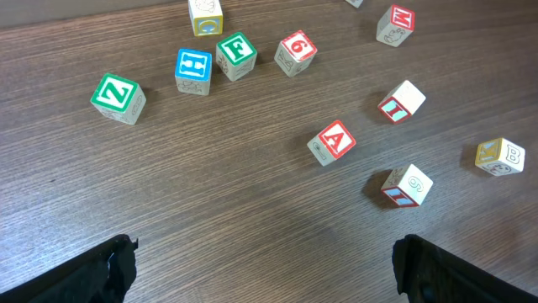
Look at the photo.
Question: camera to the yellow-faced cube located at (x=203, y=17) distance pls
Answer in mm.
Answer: 264

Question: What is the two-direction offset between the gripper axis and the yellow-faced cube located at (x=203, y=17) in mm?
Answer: left: 65, up: 73

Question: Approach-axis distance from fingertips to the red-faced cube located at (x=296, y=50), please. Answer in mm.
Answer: 218

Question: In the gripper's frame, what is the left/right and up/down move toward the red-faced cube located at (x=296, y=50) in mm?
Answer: right: 26, up: 43

